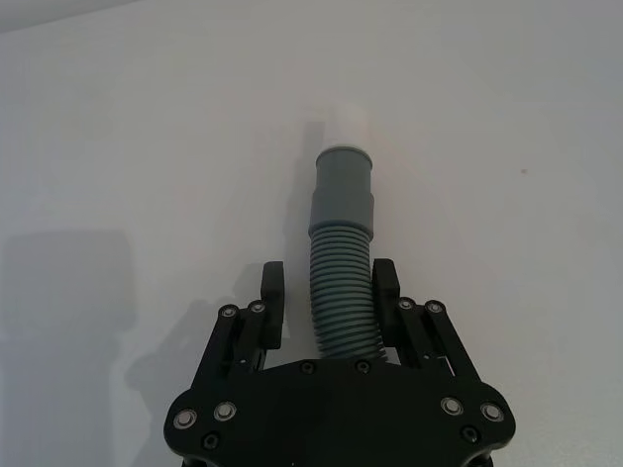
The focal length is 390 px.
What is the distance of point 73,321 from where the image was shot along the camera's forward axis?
0.20 meters

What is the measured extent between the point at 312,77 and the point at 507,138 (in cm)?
12.2

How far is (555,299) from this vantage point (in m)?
0.17

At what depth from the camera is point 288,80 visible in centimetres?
24.9

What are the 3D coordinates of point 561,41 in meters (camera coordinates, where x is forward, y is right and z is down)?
(0.233, 0.151, -0.117)

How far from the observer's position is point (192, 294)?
7.76 inches

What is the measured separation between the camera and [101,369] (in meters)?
0.18

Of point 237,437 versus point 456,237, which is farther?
point 456,237

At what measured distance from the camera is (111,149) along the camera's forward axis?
9.54 inches

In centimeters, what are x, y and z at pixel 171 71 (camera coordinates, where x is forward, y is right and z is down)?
(26.5, -9.5, -11.1)

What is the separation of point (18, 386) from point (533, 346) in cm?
23.6

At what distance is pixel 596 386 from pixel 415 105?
0.16m

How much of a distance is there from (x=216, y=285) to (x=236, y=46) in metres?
0.17

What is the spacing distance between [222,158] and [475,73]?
0.16 metres

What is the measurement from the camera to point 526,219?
18.8cm

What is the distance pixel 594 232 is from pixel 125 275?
233mm

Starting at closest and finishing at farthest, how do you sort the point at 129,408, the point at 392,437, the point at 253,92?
the point at 392,437 < the point at 129,408 < the point at 253,92

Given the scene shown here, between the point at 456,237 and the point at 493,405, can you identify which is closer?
the point at 493,405

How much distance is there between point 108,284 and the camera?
0.661 feet

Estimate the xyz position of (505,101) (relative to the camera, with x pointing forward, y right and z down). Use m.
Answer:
(0.220, 0.111, -0.075)

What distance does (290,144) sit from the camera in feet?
0.75

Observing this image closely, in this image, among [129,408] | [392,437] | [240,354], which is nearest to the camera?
[392,437]

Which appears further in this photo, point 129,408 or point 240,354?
point 129,408
